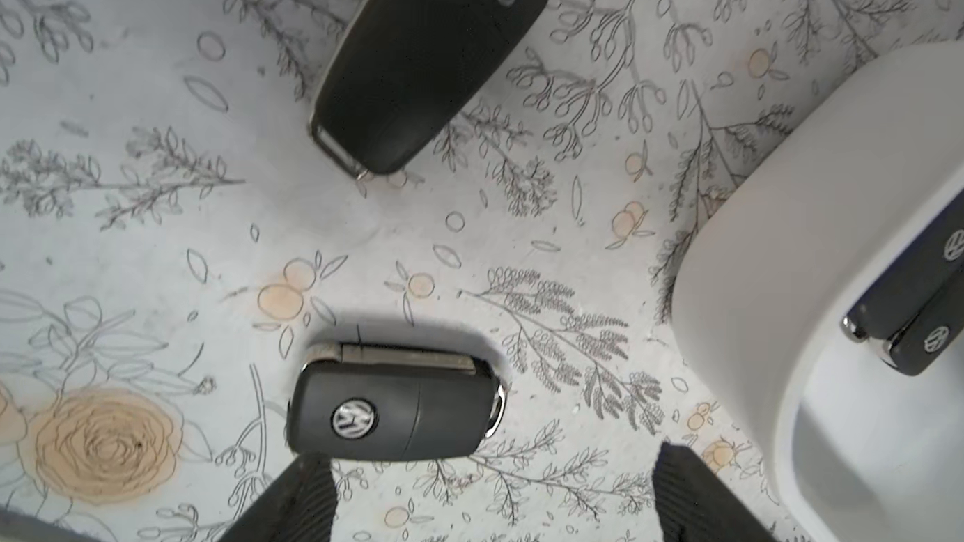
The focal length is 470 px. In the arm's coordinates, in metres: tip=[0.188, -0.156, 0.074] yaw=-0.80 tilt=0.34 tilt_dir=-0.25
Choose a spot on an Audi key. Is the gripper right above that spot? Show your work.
Audi key: pixel (431, 35)
Spot straight below the gripper: (428, 304)
Offset right in the image ≈ 0.000 m
Offset up in the image ≈ 0.078 m
Image right, in the arm's axes = (cos(yaw), sin(yaw)) = (cos(-0.80), sin(-0.80)) = (0.697, -0.717)
Image up, in the arm's axes = (-sin(yaw), cos(yaw)) = (0.717, 0.697)
Move = offset right * image right + offset up * image up = 0.000 * (0.697, -0.717) + 0.078 * (0.717, 0.697) = (0.056, 0.054) m
New position = tip + move = (0.188, -0.156) + (0.056, 0.054) = (0.244, -0.102) m
Length of the move = sqrt(0.056^2 + 0.054^2) = 0.078 m
Lined up (within 0.02 m)? 0.078 >= 0.02, so no
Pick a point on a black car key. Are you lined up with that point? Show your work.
Black car key: pixel (397, 409)
Spot straight below the gripper: (428, 304)
Offset right in the image ≈ -0.014 m
Offset up in the image ≈ -0.024 m
Image right, in the arm's axes = (cos(yaw), sin(yaw)) = (cos(-0.80), sin(-0.80)) = (0.697, -0.717)
Image up, in the arm's axes = (-sin(yaw), cos(yaw)) = (0.717, 0.697)
Move = offset right * image right + offset up * image up = -0.014 * (0.697, -0.717) + (-0.024) * (0.717, 0.697) = (-0.027, -0.007) m
New position = tip + move = (0.188, -0.156) + (-0.027, -0.007) = (0.161, -0.163) m
Length of the move = sqrt((-0.027)^2 + (-0.007)^2) = 0.028 m
Lined up (within 0.02 m)? 0.028 >= 0.02, so no
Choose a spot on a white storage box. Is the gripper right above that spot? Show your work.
White storage box: pixel (749, 288)
Spot straight below the gripper: (428, 304)
Offset right in the image ≈ 0.085 m
Offset up in the image ≈ 0.013 m
Image right, in the arm's axes = (cos(yaw), sin(yaw)) = (cos(-0.80), sin(-0.80)) = (0.697, -0.717)
Image up, in the arm's axes = (-sin(yaw), cos(yaw)) = (0.717, 0.697)
Move = offset right * image right + offset up * image up = 0.085 * (0.697, -0.717) + 0.013 * (0.717, 0.697) = (0.069, -0.052) m
New position = tip + move = (0.188, -0.156) + (0.069, -0.052) = (0.257, -0.208) m
Length of the move = sqrt(0.069^2 + (-0.052)^2) = 0.086 m
Lined up (within 0.02 m)? 0.086 >= 0.02, so no
